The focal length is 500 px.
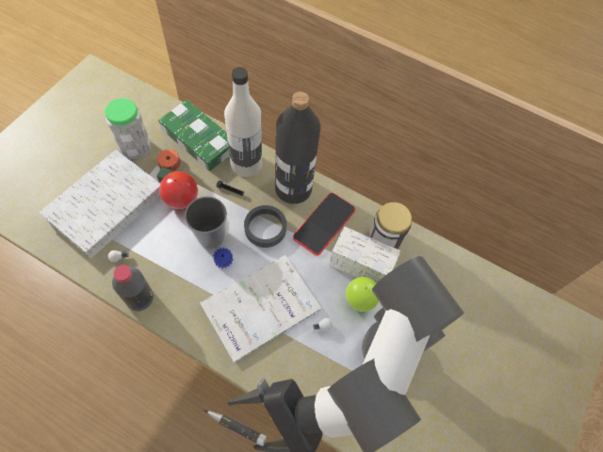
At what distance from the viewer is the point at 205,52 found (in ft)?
5.134

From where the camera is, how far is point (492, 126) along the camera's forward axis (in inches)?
47.29

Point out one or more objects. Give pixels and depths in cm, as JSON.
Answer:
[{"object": "cup", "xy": [207, 220], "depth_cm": 111.6}, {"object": "bottle", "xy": [296, 151], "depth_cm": 98.6}, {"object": "jar", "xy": [127, 128], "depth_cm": 109.8}]

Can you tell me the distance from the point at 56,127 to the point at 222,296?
61.5 centimetres

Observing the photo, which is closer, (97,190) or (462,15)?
(97,190)

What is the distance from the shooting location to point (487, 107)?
116.5cm

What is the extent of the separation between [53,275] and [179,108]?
2.748 feet

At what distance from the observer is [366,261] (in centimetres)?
103.2

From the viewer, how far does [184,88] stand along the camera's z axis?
1801 mm

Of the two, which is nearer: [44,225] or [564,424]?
[564,424]

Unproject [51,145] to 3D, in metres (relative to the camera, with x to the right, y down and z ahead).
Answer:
(-0.602, -0.194, 1.208)

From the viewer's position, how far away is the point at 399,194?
161.5 cm

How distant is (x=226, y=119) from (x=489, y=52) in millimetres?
1713

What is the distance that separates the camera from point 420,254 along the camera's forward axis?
1.128 m

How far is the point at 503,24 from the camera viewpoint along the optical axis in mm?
2388

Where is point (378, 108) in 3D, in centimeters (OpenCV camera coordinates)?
(20.8, -31.7, 135.8)

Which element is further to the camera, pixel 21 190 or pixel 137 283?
pixel 21 190

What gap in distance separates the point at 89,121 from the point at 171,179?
0.329 meters
